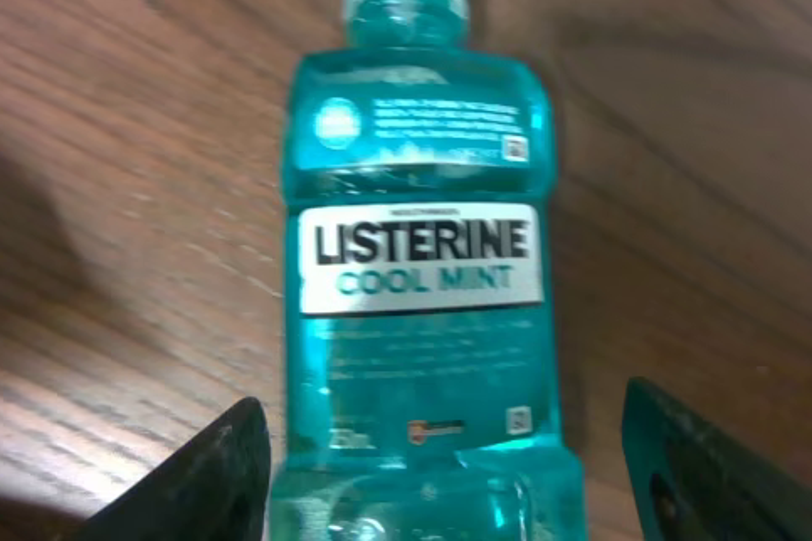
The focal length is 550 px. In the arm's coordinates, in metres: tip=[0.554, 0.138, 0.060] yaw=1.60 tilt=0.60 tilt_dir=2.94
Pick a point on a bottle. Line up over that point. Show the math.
Bottle: pixel (427, 459)
Where the gripper would land: (415, 419)
Gap right in the picture ≈ 0.002 m
Gap up in the picture ≈ -0.008 m
Picture right, in the arm's axes = (cos(yaw), sin(yaw)) = (cos(1.60), sin(1.60)) = (-0.029, 1.000)
Picture up, in the arm's axes = (-sin(yaw), cos(yaw)) = (-1.000, -0.029)
Move = gap right * picture right + gap up * picture up = 0.002 * (-0.029, 1.000) + (-0.008) * (-1.000, -0.029) = (0.008, 0.002) m
Goal = tip + move = (0.554, 0.138) + (0.008, 0.002) = (0.562, 0.140) m
Length of the move = sqrt(0.008^2 + 0.002^2) = 0.008 m
Lined up before the move (within 0.02 m)? 0.008 < 0.02, so yes
